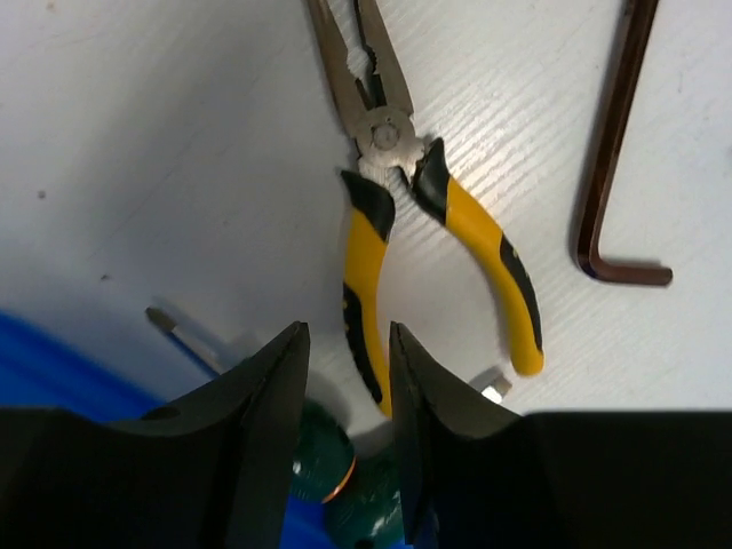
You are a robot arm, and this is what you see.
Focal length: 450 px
Camera's view: is rightward or leftward the way to push the brown hex key @ x=636, y=20 so it ends up touching the yellow-handled pliers @ x=374, y=119?
leftward
Which has fewer pixel columns between it and the image's right edge: the brown hex key @ x=636, y=20 or the yellow-handled pliers @ x=374, y=119?
the brown hex key
Plotting raw top-origin pixel (x, y) centers on a standard y-up chart, which point sits nearer the chart's bottom, the yellow-handled pliers @ x=374, y=119 or the brown hex key @ x=636, y=20?
the brown hex key
